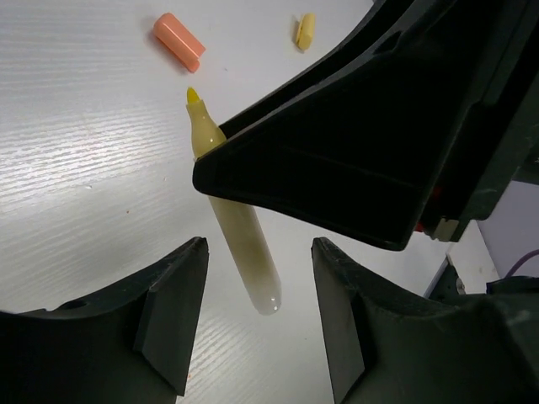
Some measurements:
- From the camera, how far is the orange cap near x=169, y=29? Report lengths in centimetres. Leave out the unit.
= 25.3
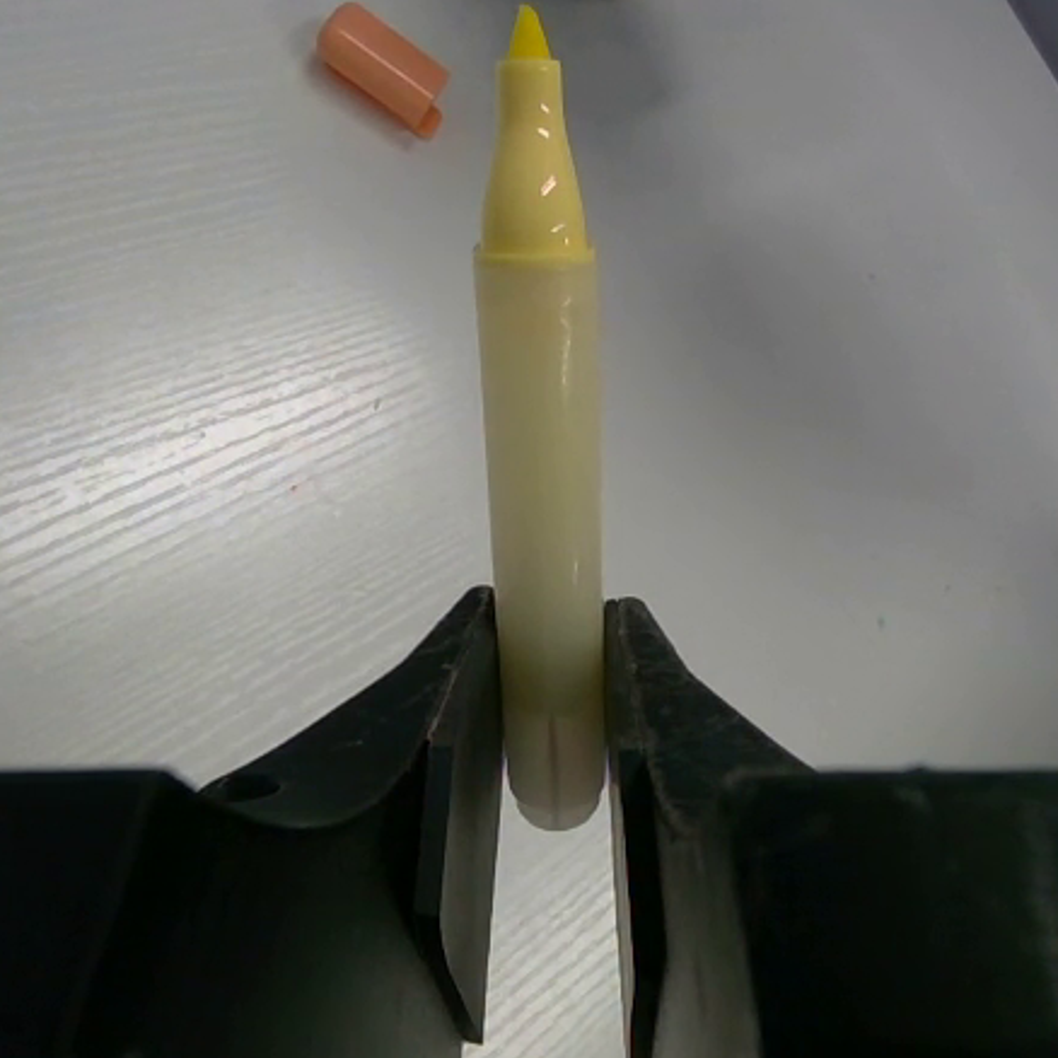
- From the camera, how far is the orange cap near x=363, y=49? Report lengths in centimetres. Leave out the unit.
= 29.4
